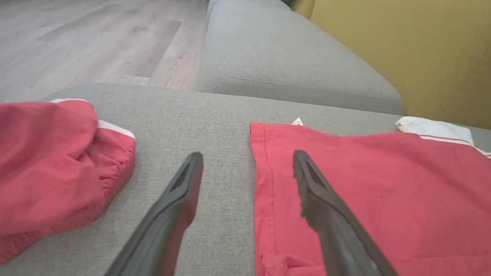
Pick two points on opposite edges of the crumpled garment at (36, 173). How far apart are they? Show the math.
Actual size ≈ 9.5 cm
Opposite edges: (31, 102), (41, 238)
Size in pixels = √((41 - 31)² + (238 - 102)²) = 136 px
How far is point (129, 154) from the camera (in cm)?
20.4
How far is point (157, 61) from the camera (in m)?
1.33
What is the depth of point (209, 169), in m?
0.23
